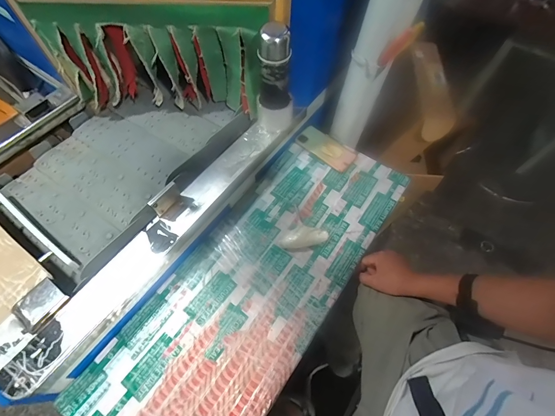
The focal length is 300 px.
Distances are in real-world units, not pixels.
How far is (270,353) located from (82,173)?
62.1 centimetres

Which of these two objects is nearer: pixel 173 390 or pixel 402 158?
pixel 173 390

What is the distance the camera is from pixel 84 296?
0.561 meters

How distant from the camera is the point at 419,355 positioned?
53.3cm

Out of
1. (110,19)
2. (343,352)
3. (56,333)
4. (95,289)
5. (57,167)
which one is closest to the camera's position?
(56,333)

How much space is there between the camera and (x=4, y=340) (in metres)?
0.512

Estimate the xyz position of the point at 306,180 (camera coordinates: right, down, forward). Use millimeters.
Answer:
(75, -72, 779)

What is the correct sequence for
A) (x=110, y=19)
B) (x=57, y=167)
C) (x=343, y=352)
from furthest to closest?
(x=343, y=352), (x=57, y=167), (x=110, y=19)

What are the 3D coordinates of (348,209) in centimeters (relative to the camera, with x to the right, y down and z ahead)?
(17.7, 0.4, 74.3)

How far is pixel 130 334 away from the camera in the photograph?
59.2cm

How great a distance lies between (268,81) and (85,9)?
40.1cm

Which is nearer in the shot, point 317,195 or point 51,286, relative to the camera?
point 51,286

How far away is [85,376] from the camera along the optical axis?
55.6cm

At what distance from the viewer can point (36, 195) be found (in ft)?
2.386

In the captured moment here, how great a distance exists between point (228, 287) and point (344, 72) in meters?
0.617

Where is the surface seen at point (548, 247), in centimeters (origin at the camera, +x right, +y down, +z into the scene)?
(138.4, 20.1, 152.9)

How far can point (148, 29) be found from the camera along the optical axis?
2.086 feet

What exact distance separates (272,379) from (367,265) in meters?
0.312

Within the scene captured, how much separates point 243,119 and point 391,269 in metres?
0.499

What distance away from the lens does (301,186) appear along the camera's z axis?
770 millimetres

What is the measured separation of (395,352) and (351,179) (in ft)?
1.347

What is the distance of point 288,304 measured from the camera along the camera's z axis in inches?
24.60

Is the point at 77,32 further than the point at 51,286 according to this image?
Yes
